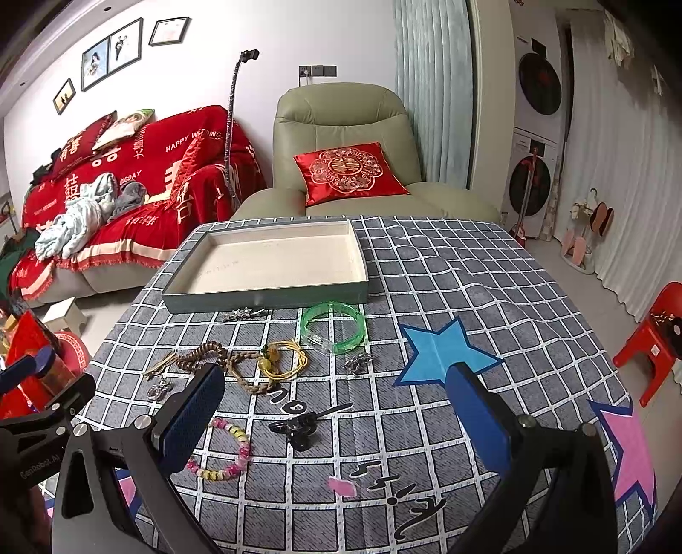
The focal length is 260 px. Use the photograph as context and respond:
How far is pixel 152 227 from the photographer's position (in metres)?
0.927

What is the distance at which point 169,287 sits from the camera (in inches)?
13.08

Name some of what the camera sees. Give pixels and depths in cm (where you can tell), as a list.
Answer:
- braided cord (252,379)
- grey checked cloth (469,290): 34.7 cm
- pastel bead bracelet (222,452)
- black clip (301,426): 19.4 cm
- red stool (657,337)
- green bangle (333,327)

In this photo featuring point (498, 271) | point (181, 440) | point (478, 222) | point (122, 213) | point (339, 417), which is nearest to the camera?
point (181, 440)

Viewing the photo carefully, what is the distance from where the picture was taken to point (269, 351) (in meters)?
0.265

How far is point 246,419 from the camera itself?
0.700 ft

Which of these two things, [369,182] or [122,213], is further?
[122,213]

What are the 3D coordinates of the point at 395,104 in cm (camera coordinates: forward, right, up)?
(116.0, 34.1, 104.2)

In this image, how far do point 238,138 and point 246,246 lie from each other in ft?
4.227

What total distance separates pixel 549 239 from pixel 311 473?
2602mm

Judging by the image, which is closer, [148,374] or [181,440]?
[181,440]

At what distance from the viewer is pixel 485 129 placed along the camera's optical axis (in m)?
0.948

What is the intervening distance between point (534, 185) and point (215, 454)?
7.135ft

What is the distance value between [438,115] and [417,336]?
4.177 feet

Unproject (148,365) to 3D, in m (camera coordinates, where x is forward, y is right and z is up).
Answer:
(0.258, -0.232, -0.093)

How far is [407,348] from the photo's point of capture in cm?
27.7

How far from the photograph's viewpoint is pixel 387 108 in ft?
3.792

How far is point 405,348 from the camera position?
0.910 ft
